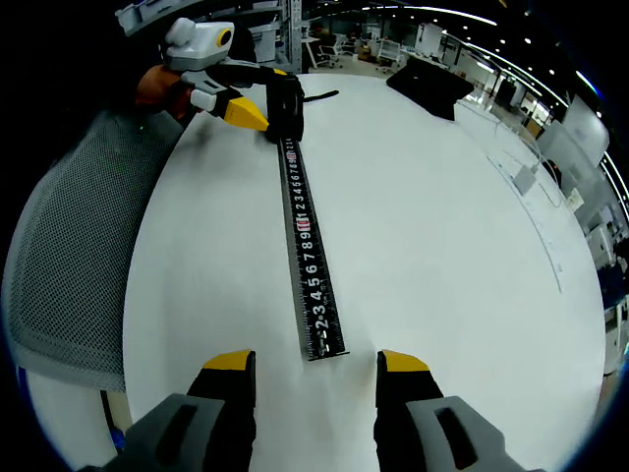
From the camera, how far is pixel column 247, row 161? Answer: 0.222m
From the camera, how far is pixel column 341, row 184? Answer: 0.203m
From the camera, how far is pixel column 346, row 95? Answer: 0.320m
